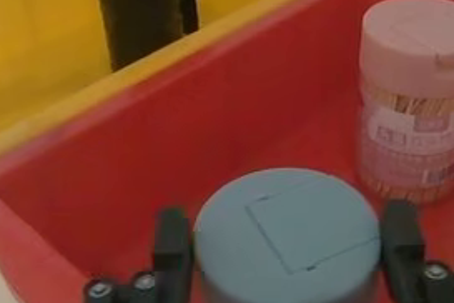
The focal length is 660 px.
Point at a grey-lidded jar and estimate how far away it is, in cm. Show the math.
Position in the image: (285, 250)
Endpoints: (198, 263), (378, 263)
Size in the image = 378 − 198 = 180 px
True size ≈ 4.4 cm
Distance from the camera = focal length × true size / size in the image = 660 × 4.4 / 180 = 16.1 cm
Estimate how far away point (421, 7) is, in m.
0.27
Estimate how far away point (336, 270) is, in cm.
15.6
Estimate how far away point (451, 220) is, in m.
0.28
